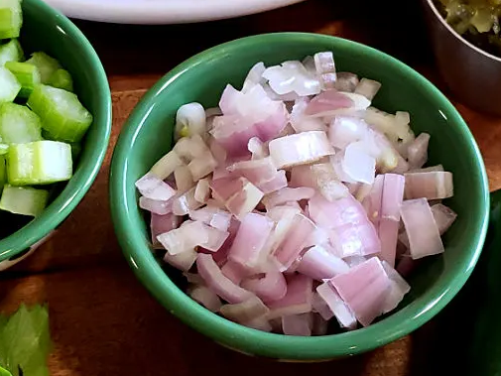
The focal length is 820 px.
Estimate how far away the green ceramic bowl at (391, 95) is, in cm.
20.4
